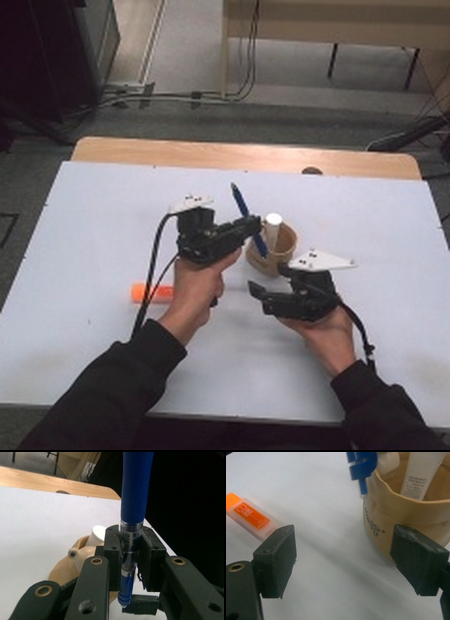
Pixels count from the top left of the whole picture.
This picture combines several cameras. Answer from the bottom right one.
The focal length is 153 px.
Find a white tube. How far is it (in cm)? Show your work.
Position in the image: (422, 473)
Edge pixels: (405, 469), (433, 476)
Apparent size = √((433 - 405)² + (476 - 469)²) = 29 px
True size ≈ 2.1 cm
Distance = focal length × true size / apparent size = 153 × 2.1 / 29 = 11.1 cm
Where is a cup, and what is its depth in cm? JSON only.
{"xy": [429, 511], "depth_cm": 8.5}
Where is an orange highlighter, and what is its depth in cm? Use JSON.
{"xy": [249, 516], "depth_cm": 19.5}
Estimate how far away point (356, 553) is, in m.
0.157
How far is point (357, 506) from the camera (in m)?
0.198
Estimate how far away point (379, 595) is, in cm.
12.9
